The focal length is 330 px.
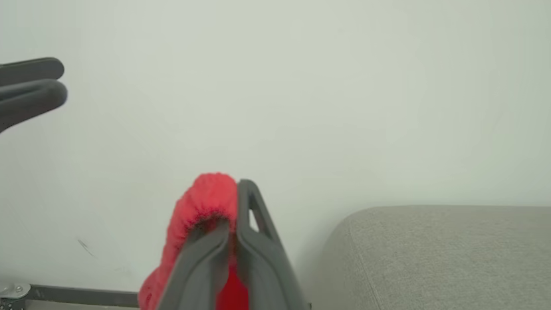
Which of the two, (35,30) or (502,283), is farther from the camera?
(35,30)

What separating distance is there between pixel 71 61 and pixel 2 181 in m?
0.322

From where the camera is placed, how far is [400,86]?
0.557 meters

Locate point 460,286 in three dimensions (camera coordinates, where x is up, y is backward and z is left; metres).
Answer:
(-0.140, -0.373, -0.194)

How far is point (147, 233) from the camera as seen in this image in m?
0.659

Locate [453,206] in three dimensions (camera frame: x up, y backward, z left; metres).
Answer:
(-0.085, -0.583, -0.285)

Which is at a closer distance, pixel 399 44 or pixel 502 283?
pixel 502 283

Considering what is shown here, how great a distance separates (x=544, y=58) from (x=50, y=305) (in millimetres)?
1088

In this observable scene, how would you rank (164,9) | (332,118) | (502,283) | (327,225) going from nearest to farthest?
(502,283) < (164,9) < (332,118) < (327,225)

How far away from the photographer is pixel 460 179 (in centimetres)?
61.7

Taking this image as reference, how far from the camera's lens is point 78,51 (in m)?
0.524

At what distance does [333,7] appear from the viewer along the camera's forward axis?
0.513 m

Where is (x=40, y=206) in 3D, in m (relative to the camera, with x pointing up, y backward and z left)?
(-0.109, -0.628, 0.506)

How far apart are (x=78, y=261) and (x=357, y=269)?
0.619m

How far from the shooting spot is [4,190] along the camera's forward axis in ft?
2.006

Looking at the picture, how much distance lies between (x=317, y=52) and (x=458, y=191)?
1.139 ft

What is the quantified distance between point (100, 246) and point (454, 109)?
2.375 feet

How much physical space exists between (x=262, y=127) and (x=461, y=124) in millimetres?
314

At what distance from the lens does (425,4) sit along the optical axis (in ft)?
1.687

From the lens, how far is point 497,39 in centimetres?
53.3

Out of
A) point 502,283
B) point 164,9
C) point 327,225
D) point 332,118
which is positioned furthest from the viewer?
point 327,225

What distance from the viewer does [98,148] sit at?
23.09 inches

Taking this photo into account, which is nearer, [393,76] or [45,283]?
[393,76]
